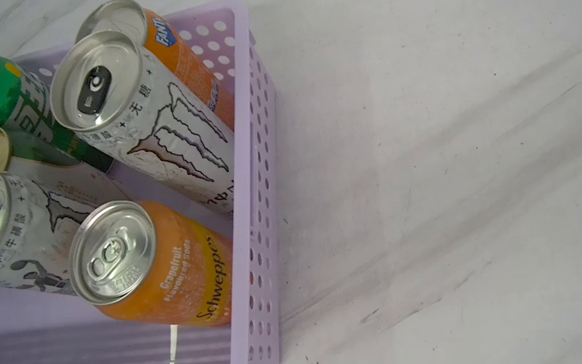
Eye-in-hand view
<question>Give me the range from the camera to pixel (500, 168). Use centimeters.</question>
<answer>It's about 26.8 centimeters away.</answer>
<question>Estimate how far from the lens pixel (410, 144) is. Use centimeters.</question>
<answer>About 30.1 centimeters from the camera.</answer>
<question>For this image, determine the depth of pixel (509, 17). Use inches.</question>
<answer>Looks like 12.1 inches.</answer>
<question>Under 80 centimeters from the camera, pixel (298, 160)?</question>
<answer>yes</answer>
